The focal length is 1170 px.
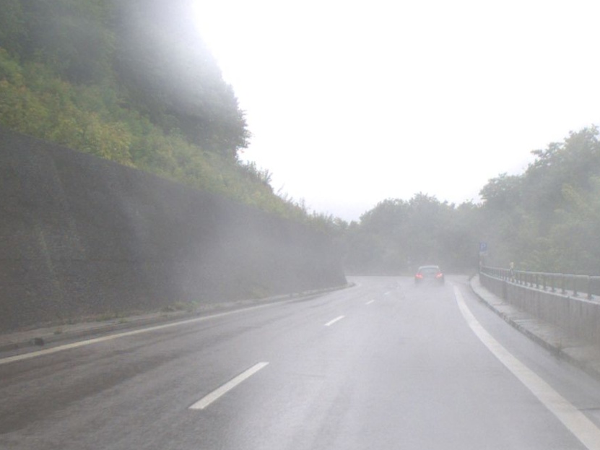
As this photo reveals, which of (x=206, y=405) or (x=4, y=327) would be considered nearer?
(x=206, y=405)

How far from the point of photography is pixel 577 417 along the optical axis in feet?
37.9

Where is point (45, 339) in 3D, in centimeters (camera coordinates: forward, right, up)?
(2319, -494, -213)

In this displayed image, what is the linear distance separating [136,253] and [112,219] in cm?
157

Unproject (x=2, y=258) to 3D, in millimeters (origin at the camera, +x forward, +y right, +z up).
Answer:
(24350, -6029, -657)

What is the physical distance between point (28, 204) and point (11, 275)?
350 cm

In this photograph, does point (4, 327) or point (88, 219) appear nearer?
point (4, 327)

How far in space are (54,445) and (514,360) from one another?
10437 millimetres

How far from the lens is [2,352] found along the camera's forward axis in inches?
804

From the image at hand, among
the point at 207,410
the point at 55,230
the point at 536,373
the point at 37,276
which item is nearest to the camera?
the point at 207,410

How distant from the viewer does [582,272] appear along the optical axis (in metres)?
48.8

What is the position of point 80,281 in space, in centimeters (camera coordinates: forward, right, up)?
(2921, -538, -132)

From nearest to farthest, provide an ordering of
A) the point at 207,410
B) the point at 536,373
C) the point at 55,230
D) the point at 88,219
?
the point at 207,410 < the point at 536,373 < the point at 55,230 < the point at 88,219

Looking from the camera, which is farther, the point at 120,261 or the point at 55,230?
the point at 120,261

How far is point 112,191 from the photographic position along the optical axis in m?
35.3

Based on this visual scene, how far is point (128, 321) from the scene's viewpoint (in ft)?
96.7

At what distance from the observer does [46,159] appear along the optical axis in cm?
3012

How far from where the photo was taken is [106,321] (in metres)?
30.2

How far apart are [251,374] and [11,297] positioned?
917cm

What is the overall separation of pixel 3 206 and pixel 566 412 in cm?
1618

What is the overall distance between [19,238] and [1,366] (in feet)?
25.6

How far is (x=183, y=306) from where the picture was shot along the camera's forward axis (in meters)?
38.6

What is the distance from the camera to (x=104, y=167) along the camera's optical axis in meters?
35.6
